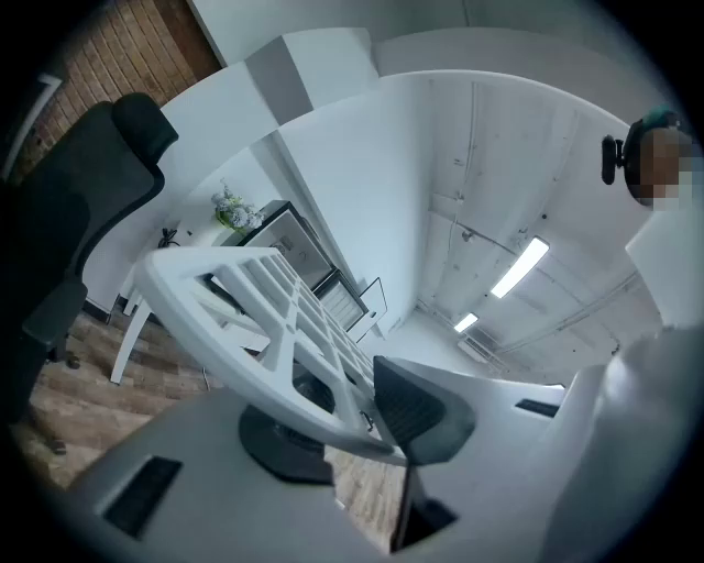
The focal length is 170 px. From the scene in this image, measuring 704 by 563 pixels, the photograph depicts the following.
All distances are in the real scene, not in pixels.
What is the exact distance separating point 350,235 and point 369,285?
0.77 metres

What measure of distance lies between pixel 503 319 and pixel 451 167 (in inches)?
100.25

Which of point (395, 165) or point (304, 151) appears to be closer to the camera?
point (304, 151)

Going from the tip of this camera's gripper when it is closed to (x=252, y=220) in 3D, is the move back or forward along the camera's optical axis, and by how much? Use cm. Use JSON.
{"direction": "forward", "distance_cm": 37.6}

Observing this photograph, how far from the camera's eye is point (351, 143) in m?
0.93

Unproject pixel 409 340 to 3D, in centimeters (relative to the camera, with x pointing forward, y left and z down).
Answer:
(370.8, -136.8, 145.9)

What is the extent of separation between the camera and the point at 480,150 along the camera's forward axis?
1150 mm

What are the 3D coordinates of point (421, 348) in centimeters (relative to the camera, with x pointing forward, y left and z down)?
(355.7, -162.7, 161.4)

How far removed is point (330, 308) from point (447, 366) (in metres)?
3.69

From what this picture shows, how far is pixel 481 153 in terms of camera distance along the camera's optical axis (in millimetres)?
1166

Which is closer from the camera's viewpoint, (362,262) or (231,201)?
(231,201)

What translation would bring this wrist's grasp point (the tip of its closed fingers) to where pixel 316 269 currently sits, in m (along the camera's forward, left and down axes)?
(0.772, 0.203, -0.105)

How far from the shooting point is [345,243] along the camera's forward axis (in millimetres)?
1394

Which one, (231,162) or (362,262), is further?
(362,262)

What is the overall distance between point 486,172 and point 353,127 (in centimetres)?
144.4

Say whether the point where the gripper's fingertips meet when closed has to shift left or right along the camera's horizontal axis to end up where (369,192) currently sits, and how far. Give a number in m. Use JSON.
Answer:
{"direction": "right", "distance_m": 0.128}

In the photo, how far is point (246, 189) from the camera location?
2.482 ft

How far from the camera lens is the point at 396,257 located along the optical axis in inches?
82.31

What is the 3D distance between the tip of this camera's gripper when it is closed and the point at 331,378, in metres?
0.04

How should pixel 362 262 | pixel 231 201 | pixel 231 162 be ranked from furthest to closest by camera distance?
pixel 362 262
pixel 231 162
pixel 231 201

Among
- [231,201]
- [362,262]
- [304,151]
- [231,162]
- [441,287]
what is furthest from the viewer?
[441,287]

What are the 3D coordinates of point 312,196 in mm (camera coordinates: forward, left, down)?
(986, 253, -536)

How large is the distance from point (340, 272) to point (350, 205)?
66.3 centimetres

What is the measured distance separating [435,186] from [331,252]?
165.0 cm

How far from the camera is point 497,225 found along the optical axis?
5.015 ft

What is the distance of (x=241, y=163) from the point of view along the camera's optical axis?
66.2cm

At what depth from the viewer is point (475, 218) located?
67.26 inches
